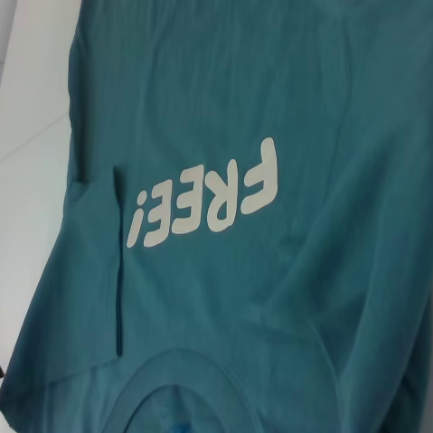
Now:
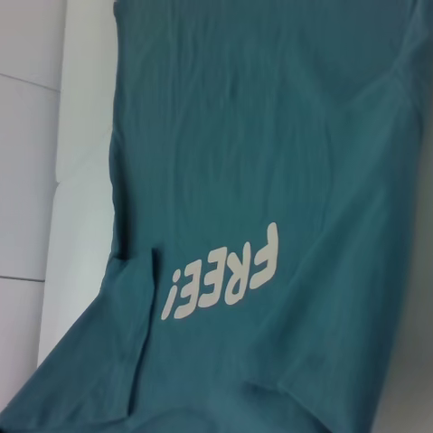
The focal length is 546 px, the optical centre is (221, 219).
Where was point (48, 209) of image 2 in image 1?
out of view
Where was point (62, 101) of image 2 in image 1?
[6, 76]
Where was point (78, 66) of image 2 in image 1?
[29, 39]
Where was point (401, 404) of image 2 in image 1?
out of view
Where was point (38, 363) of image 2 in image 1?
out of view
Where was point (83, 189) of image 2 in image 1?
[17, 185]
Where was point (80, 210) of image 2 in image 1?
[11, 209]
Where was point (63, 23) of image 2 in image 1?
out of view
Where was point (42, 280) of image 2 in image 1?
out of view
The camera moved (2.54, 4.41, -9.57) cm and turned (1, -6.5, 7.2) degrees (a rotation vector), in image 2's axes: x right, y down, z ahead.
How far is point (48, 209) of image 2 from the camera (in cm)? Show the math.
Match in image 1: out of view, so can't triangulate
Depth ≈ 105.4 cm
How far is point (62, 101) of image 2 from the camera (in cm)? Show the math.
Match in image 1: (6, 76)
Lens distortion: small
With the camera's turn undone = (6, 76) rotated by (-1, 6.5, -7.2) degrees = (61, 114)
Disparity in y = 114 - 101 = 13 px
Pixels from centre = 114 - 219 = -105 px
Depth = (focal length · move down - pixels from centre · move ahead) / disparity = (546 · 4.41 - (-105) · (-9.57)) / 13 = (2407.86 - 1004.85) / 13 = 1403.01 / 13 = 107.9 cm
